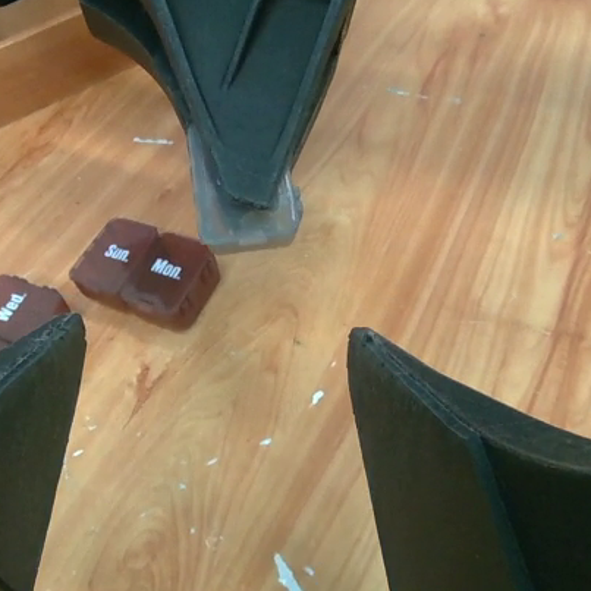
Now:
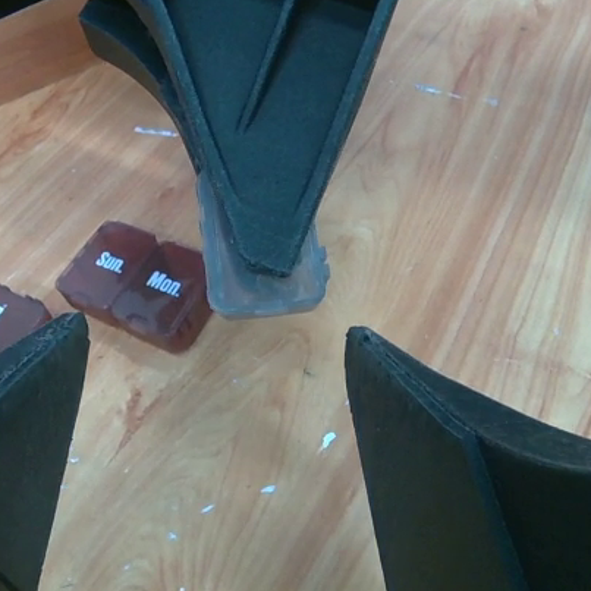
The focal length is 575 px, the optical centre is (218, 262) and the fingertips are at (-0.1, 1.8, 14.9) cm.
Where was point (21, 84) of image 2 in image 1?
[27, 103]
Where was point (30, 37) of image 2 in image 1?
[35, 60]
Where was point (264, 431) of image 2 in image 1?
[260, 393]
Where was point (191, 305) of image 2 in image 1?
[191, 287]
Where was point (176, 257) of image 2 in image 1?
[176, 245]
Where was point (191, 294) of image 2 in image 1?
[191, 277]
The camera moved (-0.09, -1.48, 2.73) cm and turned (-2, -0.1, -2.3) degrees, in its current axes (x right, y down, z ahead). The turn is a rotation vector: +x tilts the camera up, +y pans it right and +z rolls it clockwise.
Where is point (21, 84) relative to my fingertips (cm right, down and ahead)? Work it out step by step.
Match in image 1: (27, 103)
Lens distortion: small, but the point shifts too little to triangulate reliably
Depth: about 34.4 cm
Right of the camera = (x - centre x) * depth / focal length = (21 - 218) * 34.4 / 575 = -11.8 cm
Down from the camera = (y - centre y) * depth / focal length = (84 - 262) * 34.4 / 575 = -10.6 cm
Offset = (right, down, depth) - fingertips = (-11.8, -10.6, 34.4) - (-0.1, 1.8, 14.9) = (-11.7, -12.4, 19.5) cm
Would the fingertips close on that exact spot? no
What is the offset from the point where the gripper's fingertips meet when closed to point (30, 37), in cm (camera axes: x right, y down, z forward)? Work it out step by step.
Match in image 1: (35, 60)
Lens distortion: small, but the point shifts too little to triangulate reliably
Depth: about 32.8 cm
Right of the camera: about -10.9 cm
Down from the camera: about -12.9 cm
Offset = (right, down, depth) - fingertips = (-10.9, -12.9, 32.8) - (-0.1, 1.8, 14.9) = (-10.8, -14.7, 17.9) cm
Would the fingertips close on that exact spot? no
